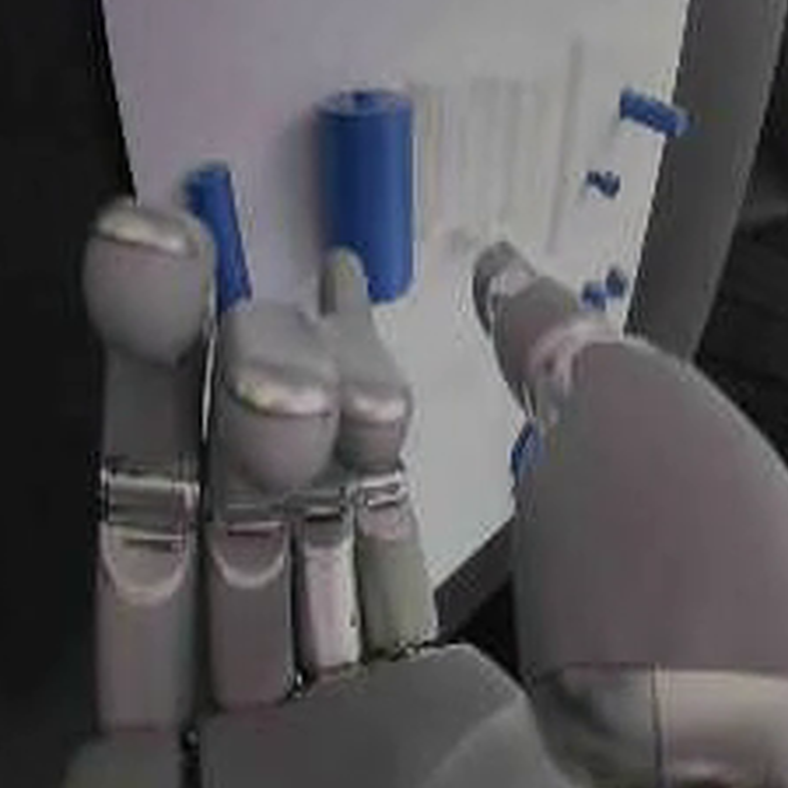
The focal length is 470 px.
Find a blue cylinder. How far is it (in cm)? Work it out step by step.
Pixel: (365, 187)
Edges: (320, 196), (415, 196)
Apparent size = 415 - 320 = 95 px
Physical size ~ 3.3 cm
Distance from the camera = focal length * physical size / apparent size = 470 * 3.3 / 95 = 16.3 cm
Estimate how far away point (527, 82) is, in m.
0.215
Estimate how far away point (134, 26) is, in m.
0.105
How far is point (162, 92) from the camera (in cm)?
11.9
